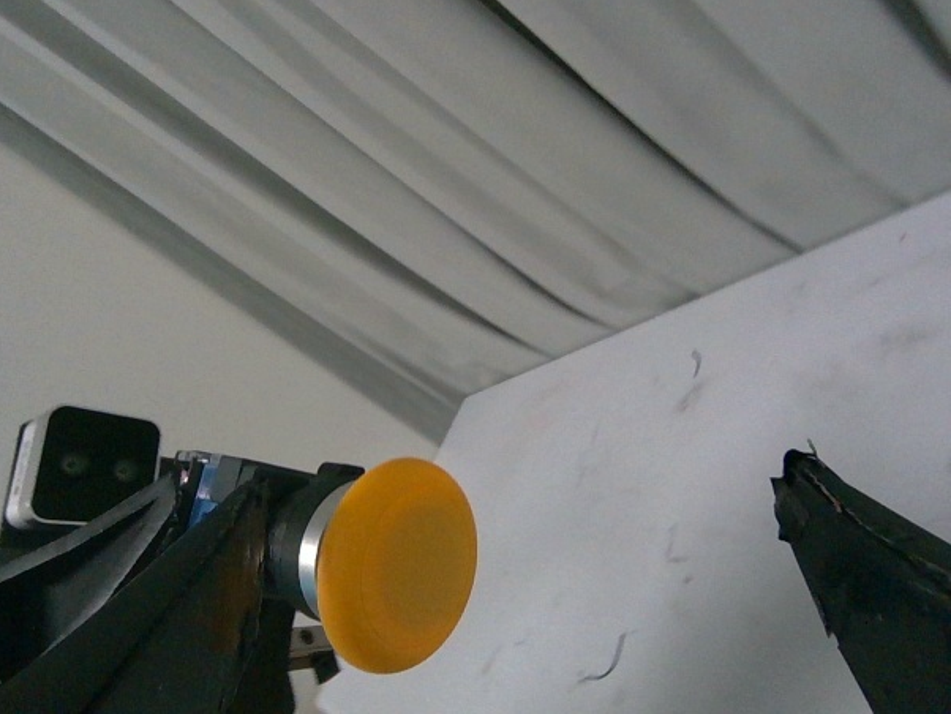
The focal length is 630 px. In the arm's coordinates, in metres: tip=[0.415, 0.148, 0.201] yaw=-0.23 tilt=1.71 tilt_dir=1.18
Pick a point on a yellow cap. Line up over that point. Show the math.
Yellow cap: pixel (398, 552)
Where the gripper would land: below the picture
Gap right in the picture ≈ -0.027 m
Gap up in the picture ≈ 0.012 m
Picture right, in the arm's axes = (cos(yaw), sin(yaw)) = (cos(-0.23), sin(-0.23)) = (0.974, -0.228)
Picture up, in the arm's axes = (-sin(yaw), cos(yaw)) = (0.228, 0.974)
Move = gap right × picture right + gap up × picture up = -0.027 × (0.974, -0.228) + 0.012 × (0.228, 0.974) = (-0.024, 0.018) m
New position = tip + move = (0.415, 0.148) + (-0.024, 0.018) = (0.391, 0.166) m
Length of the move = √((-0.024)² + 0.018²) = 0.030 m
Lined up before moving (within 0.02 m)? 0.030 ≥ 0.02, so no
